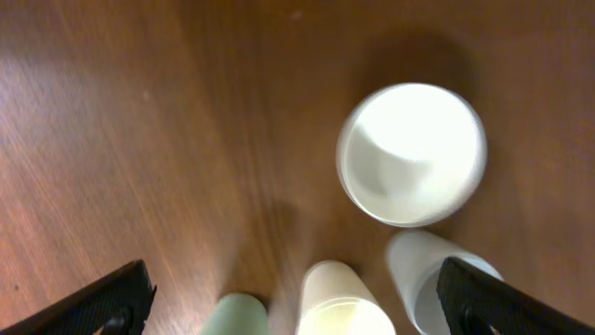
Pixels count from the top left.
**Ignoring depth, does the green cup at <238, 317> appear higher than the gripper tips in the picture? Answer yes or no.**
no

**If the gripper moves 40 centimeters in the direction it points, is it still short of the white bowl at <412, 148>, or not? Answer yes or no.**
no

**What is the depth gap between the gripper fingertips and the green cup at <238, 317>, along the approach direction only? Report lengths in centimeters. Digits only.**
11.4

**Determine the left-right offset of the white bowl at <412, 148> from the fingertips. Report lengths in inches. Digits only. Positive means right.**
4.5

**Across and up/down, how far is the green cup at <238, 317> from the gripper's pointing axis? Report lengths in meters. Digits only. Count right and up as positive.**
(-0.054, -0.169)

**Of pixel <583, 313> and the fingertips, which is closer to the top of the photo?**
the fingertips

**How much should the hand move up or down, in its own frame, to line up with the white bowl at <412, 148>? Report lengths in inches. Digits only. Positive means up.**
-1.7

